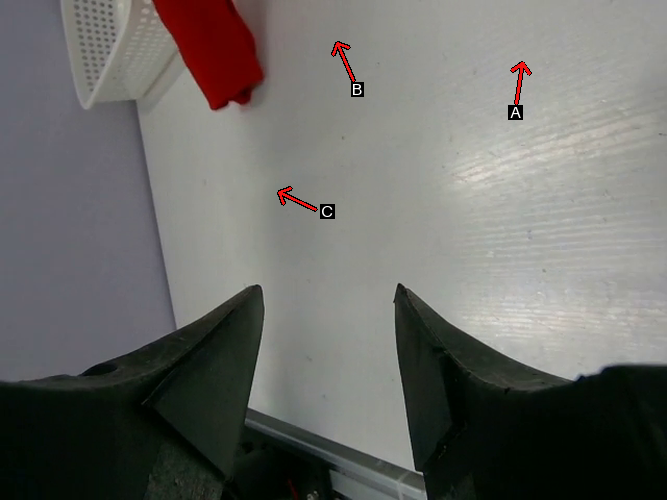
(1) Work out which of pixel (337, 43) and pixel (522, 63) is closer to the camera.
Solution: Pixel (522, 63).
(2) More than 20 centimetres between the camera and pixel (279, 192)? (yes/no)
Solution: Yes.
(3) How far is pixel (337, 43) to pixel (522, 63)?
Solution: 16.2 centimetres.
